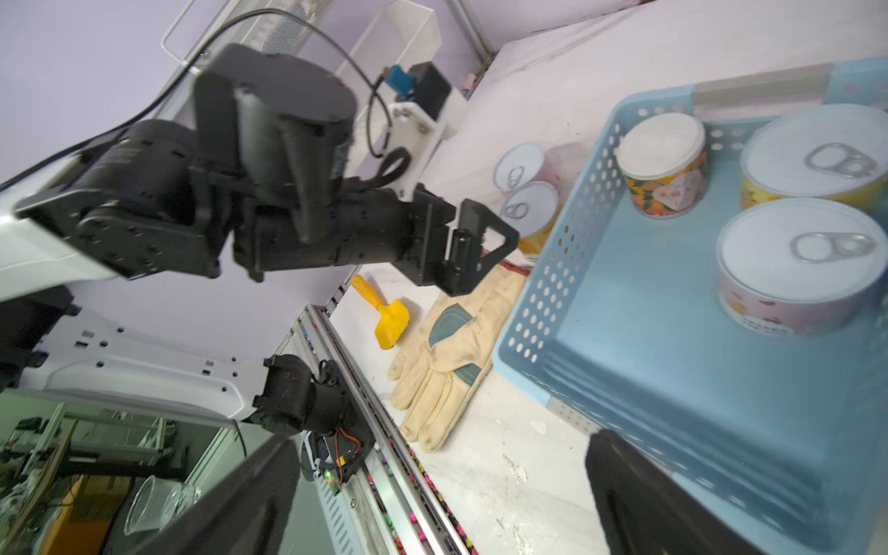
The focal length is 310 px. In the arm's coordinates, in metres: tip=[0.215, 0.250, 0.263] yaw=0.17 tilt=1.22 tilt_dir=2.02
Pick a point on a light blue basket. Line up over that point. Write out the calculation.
Light blue basket: pixel (760, 415)
Going straight down, the gripper lands at: (626, 503)
Error right in the image ≈ 0.106 m
Error up in the image ≈ 0.046 m
Image right, in the arm's axes = (cos(yaw), sin(yaw)) = (cos(0.17), sin(0.17)) = (0.986, 0.169)
Image up, in the arm's axes = (-sin(yaw), cos(yaw)) = (-0.169, 0.986)
Move = error right × image right + error up × image up = 0.106 × (0.986, 0.169) + 0.046 × (-0.169, 0.986) = (0.097, 0.063) m
Target = tip + move = (0.215, 0.250) + (0.097, 0.063) = (0.312, 0.313) m
Distance to move = √(0.097² + 0.063²) = 0.116 m
Already lined up (within 0.02 m)? 0.116 ≥ 0.02, so no
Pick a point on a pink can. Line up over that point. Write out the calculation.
Pink can: pixel (803, 251)
Going straight down, the gripper lands at: (626, 503)
Error right in the image ≈ 0.161 m
Error up in the image ≈ 0.118 m
Image right, in the arm's axes = (cos(yaw), sin(yaw)) = (cos(0.17), sin(0.17)) = (0.986, 0.169)
Image up, in the arm's axes = (-sin(yaw), cos(yaw)) = (-0.169, 0.986)
Move = error right × image right + error up × image up = 0.161 × (0.986, 0.169) + 0.118 × (-0.169, 0.986) = (0.139, 0.144) m
Target = tip + move = (0.215, 0.250) + (0.139, 0.144) = (0.354, 0.394) m
Distance to move = √(0.139² + 0.144²) = 0.200 m
Already lined up (within 0.02 m)? 0.200 ≥ 0.02, so no
